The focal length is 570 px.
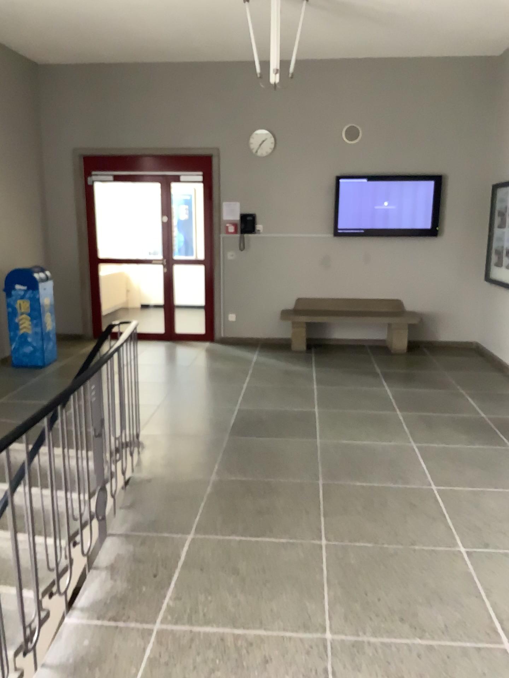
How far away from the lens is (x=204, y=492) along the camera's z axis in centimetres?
340

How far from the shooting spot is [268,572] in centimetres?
263

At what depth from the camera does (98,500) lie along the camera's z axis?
2861mm

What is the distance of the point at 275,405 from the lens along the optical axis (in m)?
4.95

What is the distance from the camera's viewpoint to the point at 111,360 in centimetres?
373

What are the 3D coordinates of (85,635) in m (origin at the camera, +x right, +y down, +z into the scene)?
(-0.66, 1.19, 2.22)

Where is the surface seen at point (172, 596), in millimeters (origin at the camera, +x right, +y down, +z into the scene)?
(-352, 1149, 2469)

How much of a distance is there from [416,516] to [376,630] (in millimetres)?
967

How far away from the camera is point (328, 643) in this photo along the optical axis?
2195mm

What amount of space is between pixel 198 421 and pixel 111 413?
133 centimetres

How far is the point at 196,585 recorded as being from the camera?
2.54 m

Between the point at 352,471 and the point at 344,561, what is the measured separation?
39.4 inches

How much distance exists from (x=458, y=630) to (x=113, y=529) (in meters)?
1.71

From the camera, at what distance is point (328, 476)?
361 cm

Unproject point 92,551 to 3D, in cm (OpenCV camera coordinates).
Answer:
(-77, 106, 274)

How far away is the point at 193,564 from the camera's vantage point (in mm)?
2695

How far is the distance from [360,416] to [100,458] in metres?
2.40
